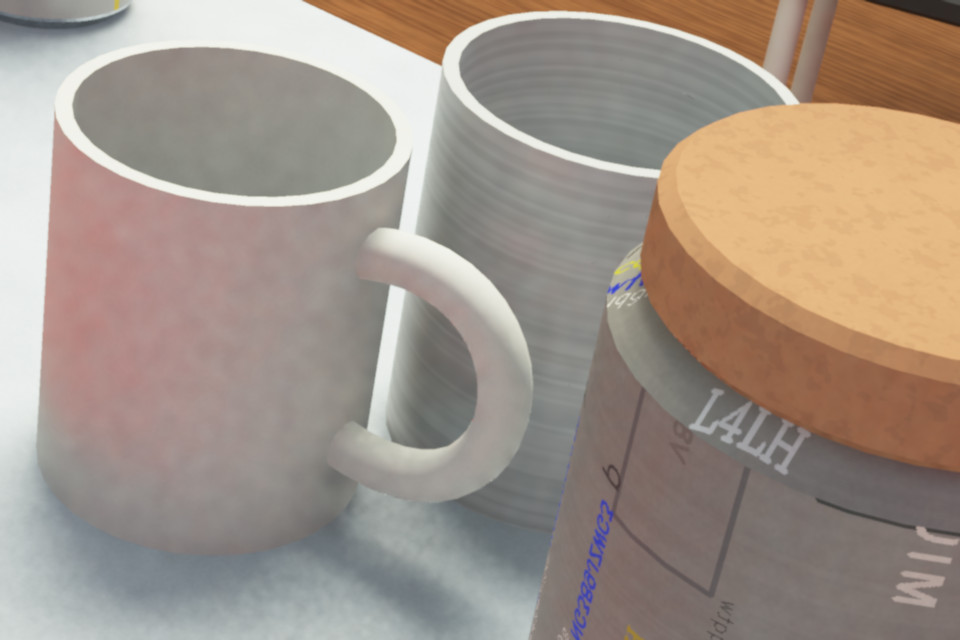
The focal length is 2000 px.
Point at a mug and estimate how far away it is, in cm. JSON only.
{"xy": [243, 302], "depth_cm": 35.1}
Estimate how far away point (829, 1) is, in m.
2.38
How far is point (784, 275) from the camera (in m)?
0.23
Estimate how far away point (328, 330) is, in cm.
36.3
